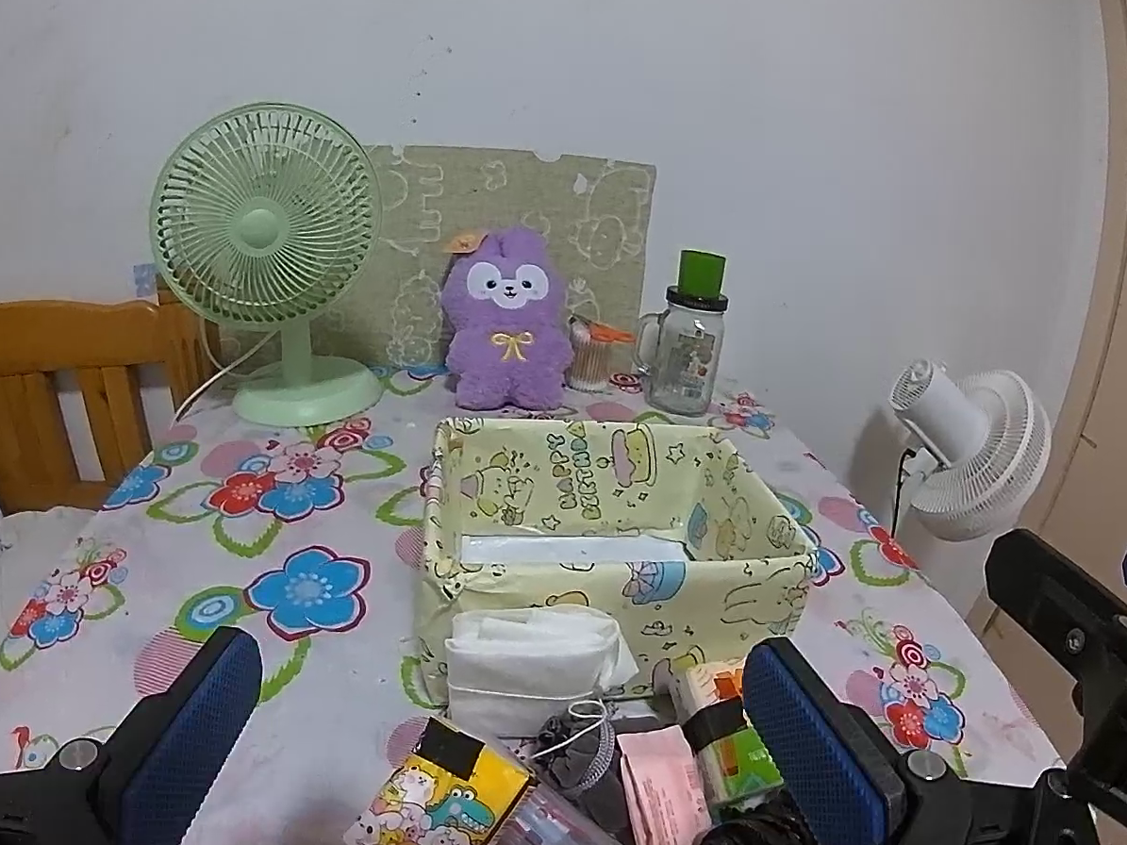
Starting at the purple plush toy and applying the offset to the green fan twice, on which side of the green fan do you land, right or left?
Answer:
Left.
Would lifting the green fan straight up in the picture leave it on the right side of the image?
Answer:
No.
